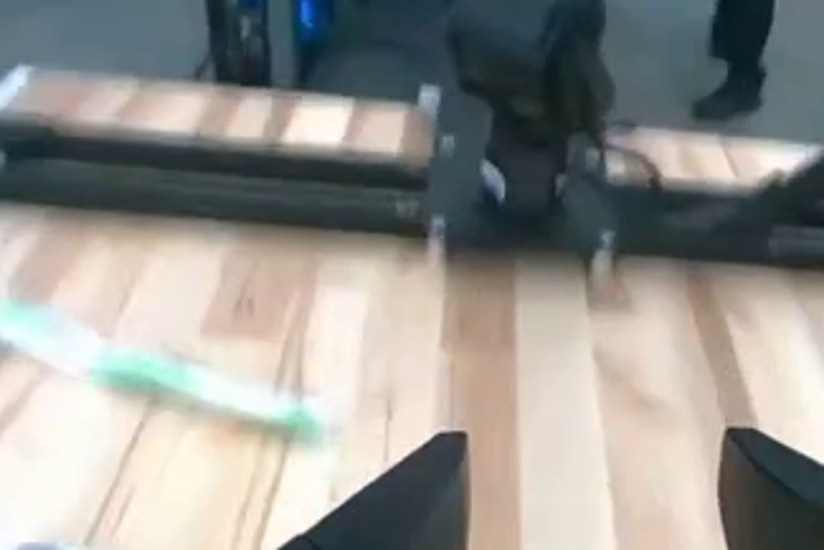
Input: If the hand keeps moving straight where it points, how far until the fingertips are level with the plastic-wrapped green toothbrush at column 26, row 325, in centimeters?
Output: ~30.9 cm.
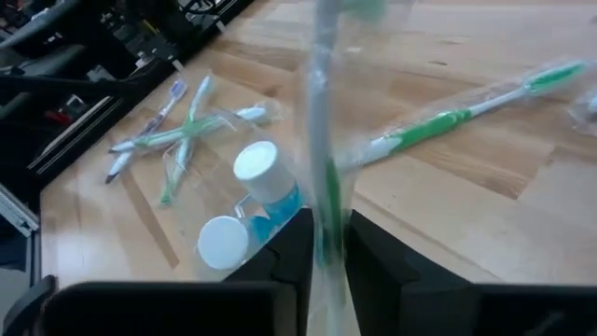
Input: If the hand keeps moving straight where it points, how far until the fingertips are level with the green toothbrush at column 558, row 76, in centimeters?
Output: ~10.5 cm.
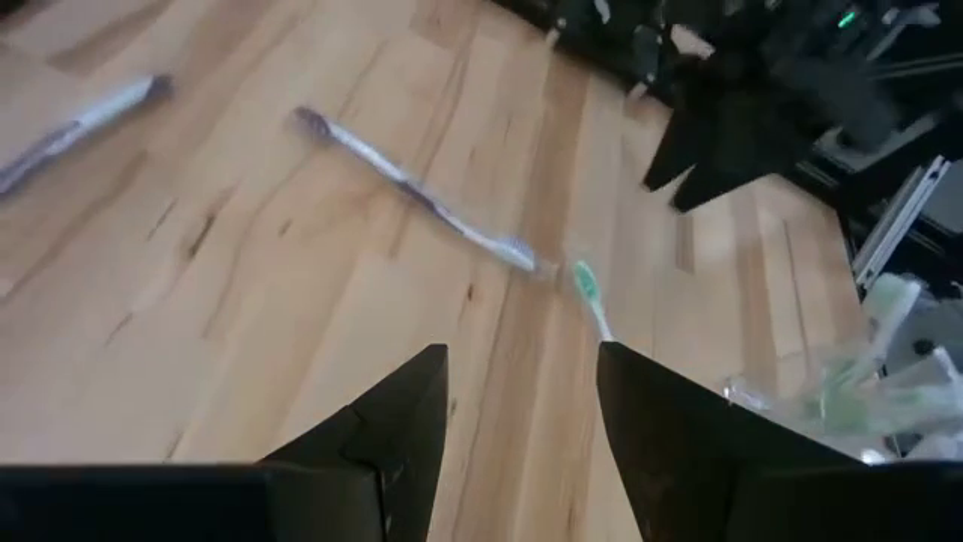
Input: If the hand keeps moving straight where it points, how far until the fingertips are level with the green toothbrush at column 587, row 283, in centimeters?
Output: ~24.2 cm.
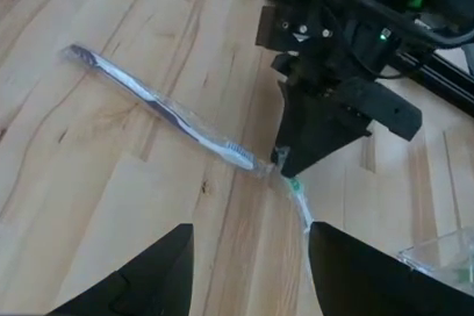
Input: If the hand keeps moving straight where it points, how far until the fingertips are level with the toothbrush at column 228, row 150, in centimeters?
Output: ~23.1 cm.
